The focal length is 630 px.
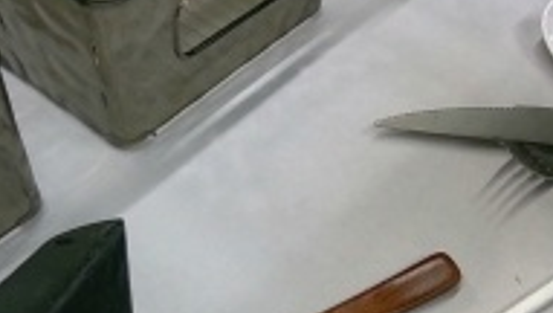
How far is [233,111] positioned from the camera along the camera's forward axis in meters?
0.30

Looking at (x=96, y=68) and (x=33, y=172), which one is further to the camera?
(x=33, y=172)

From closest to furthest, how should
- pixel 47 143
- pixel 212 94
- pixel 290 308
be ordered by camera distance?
1. pixel 290 308
2. pixel 47 143
3. pixel 212 94

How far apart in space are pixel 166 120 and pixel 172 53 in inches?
1.43

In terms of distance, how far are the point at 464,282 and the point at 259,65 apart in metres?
0.15

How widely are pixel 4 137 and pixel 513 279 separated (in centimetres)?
20.2

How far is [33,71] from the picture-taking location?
29.2 centimetres

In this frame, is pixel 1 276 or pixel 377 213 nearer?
pixel 1 276

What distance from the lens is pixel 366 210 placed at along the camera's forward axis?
27.0cm

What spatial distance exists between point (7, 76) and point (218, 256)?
0.469 feet

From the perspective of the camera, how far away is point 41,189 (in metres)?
0.27

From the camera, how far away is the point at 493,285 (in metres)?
0.25

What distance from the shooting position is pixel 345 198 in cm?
27.4

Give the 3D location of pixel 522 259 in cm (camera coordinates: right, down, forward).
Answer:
(10.4, 4.3, 25.8)

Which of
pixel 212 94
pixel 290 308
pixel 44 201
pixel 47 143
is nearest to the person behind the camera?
pixel 290 308

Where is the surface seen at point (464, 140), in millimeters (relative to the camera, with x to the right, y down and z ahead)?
(91, -7, 301)

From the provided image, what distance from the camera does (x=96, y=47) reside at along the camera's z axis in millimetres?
243

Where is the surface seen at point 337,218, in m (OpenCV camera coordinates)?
(0.026, 0.027, 0.266)

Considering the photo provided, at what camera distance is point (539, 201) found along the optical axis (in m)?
0.28

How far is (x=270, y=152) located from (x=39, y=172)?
100 millimetres

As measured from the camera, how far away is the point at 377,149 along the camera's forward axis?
0.29m

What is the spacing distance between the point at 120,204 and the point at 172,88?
0.06m

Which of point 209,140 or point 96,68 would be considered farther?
point 209,140
